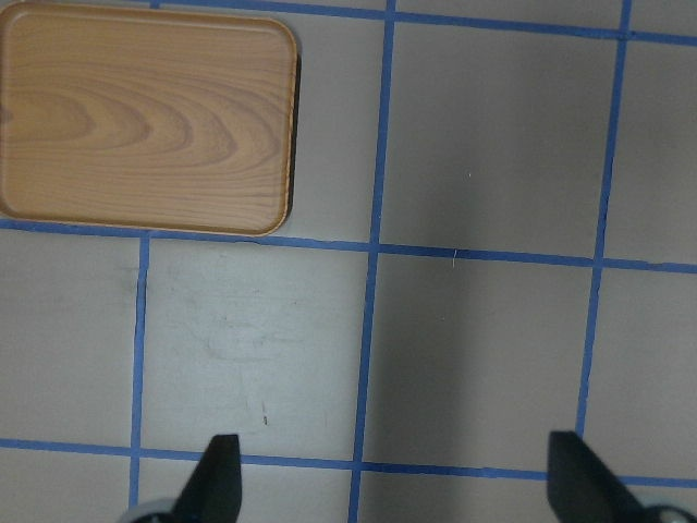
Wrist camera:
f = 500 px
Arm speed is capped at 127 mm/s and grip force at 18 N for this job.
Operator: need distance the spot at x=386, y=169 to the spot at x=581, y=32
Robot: The estimated distance from the spot at x=581, y=32 to the spot at x=386, y=169 is 0.249 metres.
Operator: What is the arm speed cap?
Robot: 127 mm/s
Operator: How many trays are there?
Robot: Just one.
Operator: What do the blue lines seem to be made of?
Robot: The blue lines look like strips of adhesive tape.
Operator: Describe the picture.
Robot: An empty brown wood-grain tray sits at the upper left of a grey surface marked with a grid of blue lines, with two dark gripper fingers at the bottom edge.
